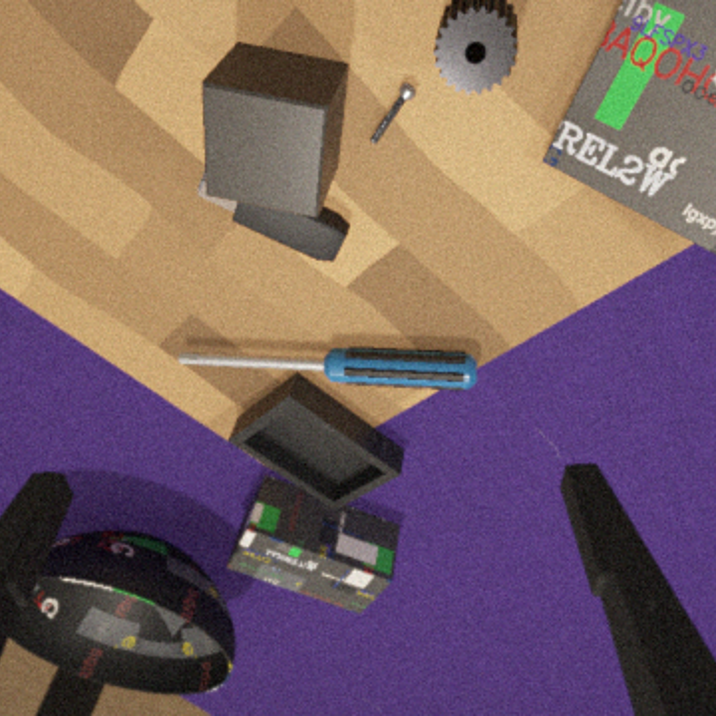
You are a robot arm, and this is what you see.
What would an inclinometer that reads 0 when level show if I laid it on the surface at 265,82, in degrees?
90°

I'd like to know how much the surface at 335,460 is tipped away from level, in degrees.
0°

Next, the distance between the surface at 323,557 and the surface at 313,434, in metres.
0.072 metres

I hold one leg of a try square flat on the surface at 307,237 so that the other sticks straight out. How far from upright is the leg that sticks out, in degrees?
0°

